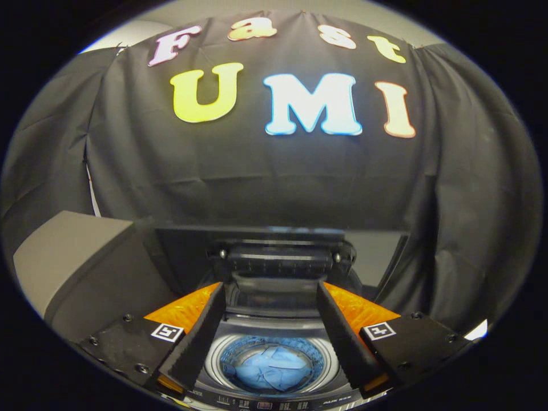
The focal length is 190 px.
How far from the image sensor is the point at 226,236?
0.246 metres

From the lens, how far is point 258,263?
9.26 inches

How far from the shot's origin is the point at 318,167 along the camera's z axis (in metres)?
0.671

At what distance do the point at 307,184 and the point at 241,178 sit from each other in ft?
0.851

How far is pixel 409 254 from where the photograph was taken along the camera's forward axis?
762 mm

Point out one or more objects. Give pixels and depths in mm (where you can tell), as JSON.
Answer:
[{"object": "blue garment", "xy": [269, 372]}, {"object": "top-loading washing machine", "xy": [222, 334]}, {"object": "black cloth wall", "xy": [269, 182], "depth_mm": 719}, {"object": "dark lid", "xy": [279, 260], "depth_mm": 230}]

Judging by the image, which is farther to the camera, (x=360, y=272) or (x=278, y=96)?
(x=278, y=96)

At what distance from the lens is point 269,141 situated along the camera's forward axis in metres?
0.665

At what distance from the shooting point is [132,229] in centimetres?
24.3

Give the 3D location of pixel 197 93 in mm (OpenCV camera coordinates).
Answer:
(-326, -555, 610)

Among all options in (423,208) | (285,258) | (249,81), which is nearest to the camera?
(285,258)

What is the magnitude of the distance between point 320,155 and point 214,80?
0.581 m

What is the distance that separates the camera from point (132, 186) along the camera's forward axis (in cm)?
68.2

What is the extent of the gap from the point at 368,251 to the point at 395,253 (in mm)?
48

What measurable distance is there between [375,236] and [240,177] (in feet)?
1.948

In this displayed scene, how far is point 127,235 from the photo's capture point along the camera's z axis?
22.8cm

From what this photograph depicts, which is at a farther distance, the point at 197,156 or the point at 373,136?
the point at 197,156

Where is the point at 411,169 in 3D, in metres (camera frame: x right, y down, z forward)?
(0.580, -0.181, 0.623)
